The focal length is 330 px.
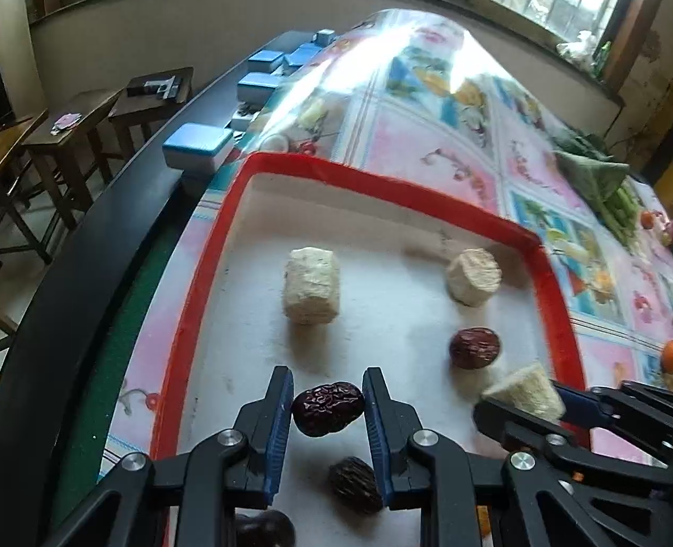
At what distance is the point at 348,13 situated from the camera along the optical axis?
87.3cm

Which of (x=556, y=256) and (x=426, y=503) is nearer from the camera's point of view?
(x=426, y=503)

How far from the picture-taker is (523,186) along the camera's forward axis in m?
0.286

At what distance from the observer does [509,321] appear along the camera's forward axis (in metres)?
0.182

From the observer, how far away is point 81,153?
3.255 ft

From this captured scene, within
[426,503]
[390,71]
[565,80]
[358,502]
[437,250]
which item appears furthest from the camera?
[565,80]

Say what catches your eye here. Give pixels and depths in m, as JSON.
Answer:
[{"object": "dark red date", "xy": [329, 408], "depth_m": 0.107}, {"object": "red-rimmed tray", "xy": [550, 294], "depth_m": 0.179}]

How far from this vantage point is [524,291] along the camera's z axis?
0.198m

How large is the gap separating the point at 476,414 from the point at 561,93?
144.1 centimetres

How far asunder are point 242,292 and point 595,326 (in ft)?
0.873

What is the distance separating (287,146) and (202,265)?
4.50 inches

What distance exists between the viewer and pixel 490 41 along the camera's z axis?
874 mm

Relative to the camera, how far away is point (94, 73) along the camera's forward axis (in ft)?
3.119

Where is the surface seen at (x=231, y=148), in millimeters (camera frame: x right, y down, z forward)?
(-69, -84, 198)

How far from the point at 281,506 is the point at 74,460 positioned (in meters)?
0.105

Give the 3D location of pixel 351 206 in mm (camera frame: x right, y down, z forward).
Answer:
(9, -39, 185)

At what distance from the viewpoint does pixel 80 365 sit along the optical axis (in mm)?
121

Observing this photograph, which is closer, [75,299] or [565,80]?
[75,299]
